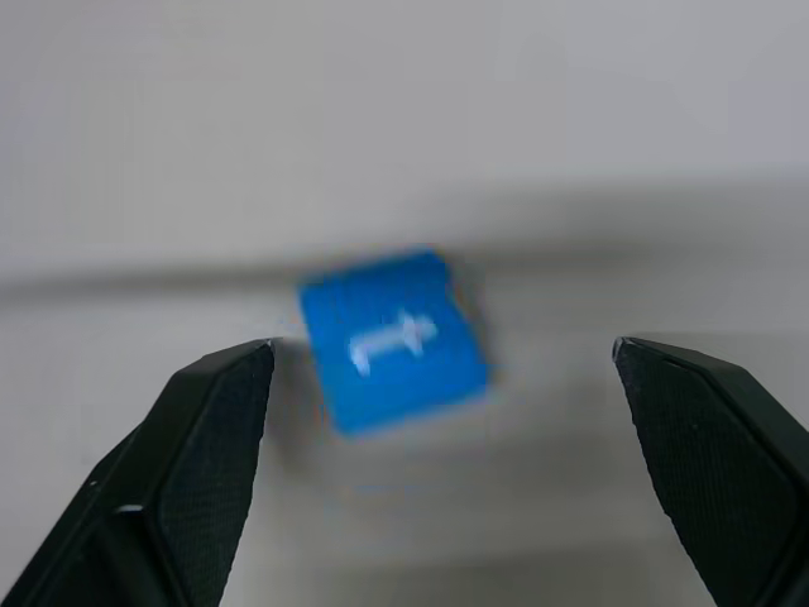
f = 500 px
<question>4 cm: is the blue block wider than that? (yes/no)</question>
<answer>No.</answer>
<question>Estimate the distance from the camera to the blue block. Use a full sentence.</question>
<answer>The blue block appears at a camera distance of 9.2 cm.</answer>
